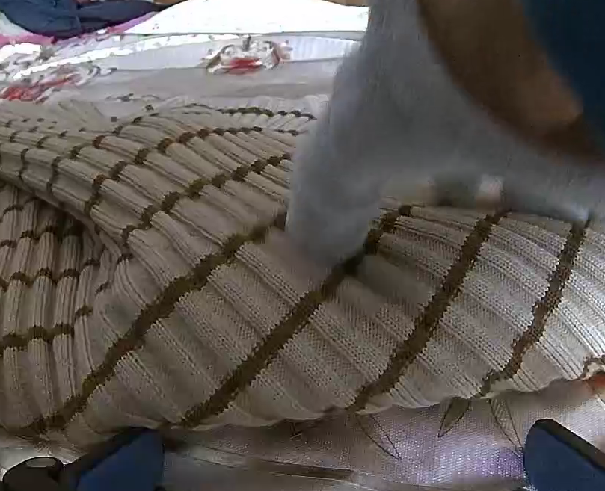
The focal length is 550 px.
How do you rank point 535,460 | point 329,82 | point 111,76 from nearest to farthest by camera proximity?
1. point 535,460
2. point 329,82
3. point 111,76

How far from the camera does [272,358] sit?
4.69 inches

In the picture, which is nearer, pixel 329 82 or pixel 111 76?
pixel 329 82

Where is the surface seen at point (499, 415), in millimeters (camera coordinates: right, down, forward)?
(52, 45, 135)

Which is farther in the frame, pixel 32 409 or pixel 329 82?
pixel 329 82

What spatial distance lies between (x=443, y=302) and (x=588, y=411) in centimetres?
5.8

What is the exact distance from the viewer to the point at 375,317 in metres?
0.121

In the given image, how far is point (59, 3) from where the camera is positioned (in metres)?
0.944

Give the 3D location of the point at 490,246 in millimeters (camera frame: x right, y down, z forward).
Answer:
(44, 0, 125)

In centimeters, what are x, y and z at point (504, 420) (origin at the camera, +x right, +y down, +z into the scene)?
(5.3, 4.6, 13.4)

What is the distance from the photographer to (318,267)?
126 mm

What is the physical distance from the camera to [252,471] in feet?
0.422

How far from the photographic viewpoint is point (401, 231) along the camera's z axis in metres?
0.130

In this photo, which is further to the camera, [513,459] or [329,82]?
[329,82]

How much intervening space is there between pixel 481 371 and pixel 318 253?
4.6 cm

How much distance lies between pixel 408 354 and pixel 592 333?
4.7 cm

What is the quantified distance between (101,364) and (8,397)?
1.31 inches

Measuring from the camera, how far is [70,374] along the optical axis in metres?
0.128

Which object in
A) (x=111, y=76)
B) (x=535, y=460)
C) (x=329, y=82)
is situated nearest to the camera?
(x=535, y=460)

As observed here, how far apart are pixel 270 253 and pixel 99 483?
0.063 metres

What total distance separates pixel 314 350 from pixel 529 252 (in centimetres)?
5.6

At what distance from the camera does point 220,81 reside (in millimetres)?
512

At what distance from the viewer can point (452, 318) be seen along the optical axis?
0.394 ft
